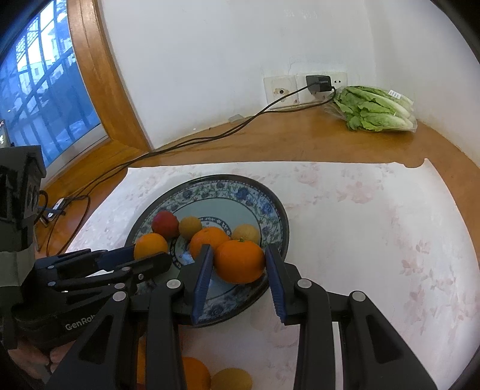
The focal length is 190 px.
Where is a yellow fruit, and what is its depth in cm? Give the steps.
Location: (247, 232)
Edge pixels: (233, 230), (260, 236)
Apparent size = √((260 - 233)² + (236 - 230)²) = 28 px
Physical size ≈ 2.3 cm
Distance from the camera = focal length × physical size / apparent size = 190 × 2.3 / 28 = 15.6 cm
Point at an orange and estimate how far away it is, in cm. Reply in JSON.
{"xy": [149, 244], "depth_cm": 15.0}
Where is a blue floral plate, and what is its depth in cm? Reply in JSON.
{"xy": [225, 202], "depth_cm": 21.1}
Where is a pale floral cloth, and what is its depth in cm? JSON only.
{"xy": [384, 230], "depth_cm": 13.7}
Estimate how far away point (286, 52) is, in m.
0.35
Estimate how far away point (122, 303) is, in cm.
5.8
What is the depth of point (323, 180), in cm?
21.0
